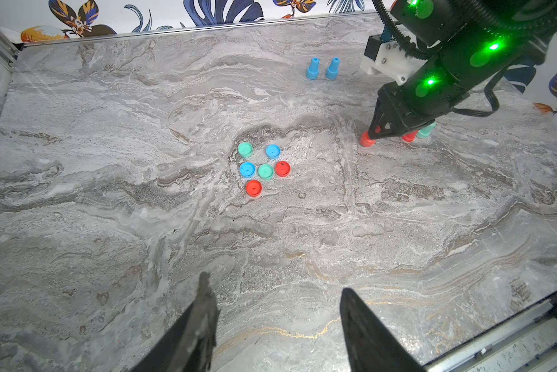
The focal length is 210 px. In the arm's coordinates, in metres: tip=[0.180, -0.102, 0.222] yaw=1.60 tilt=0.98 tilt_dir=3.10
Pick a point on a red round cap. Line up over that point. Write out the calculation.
Red round cap: at (281, 169)
Spot straight below the gripper: (261, 304)
Gap right in the image ≈ 0.028 m
Gap up in the image ≈ 0.195 m
Image right, in the arm's axes = (cos(yaw), sin(yaw)) = (cos(1.60), sin(1.60)) = (-0.029, 1.000)
Image up, in the arm's axes = (-sin(yaw), cos(yaw)) = (-1.000, -0.029)
Move = gap right × image right + gap up × image up = 0.028 × (-0.029, 1.000) + 0.195 × (-1.000, -0.029) = (-0.196, 0.022) m
Goal = tip + move = (0.180, -0.102) + (-0.196, 0.022) = (-0.016, -0.080) m
Length of the move = √((-0.196)² + 0.022²) = 0.197 m
Lined up already (within 0.02 m)? 0.197 ≥ 0.02, so no
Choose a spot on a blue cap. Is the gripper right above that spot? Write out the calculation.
Blue cap: at (273, 151)
Spot straight below the gripper: (261, 304)
Gap right in the image ≈ 0.014 m
Gap up in the image ≈ 0.227 m
Image right, in the arm's axes = (cos(yaw), sin(yaw)) = (cos(1.60), sin(1.60)) = (-0.029, 1.000)
Image up, in the arm's axes = (-sin(yaw), cos(yaw)) = (-1.000, -0.029)
Move = gap right × image right + gap up × image up = 0.014 × (-0.029, 1.000) + 0.227 × (-1.000, -0.029) = (-0.227, 0.007) m
Goal = tip + move = (0.180, -0.102) + (-0.227, 0.007) = (-0.047, -0.095) m
Length of the move = √((-0.227)² + 0.007²) = 0.227 m
Lined up (within 0.02 m)? 0.227 ≥ 0.02, so no
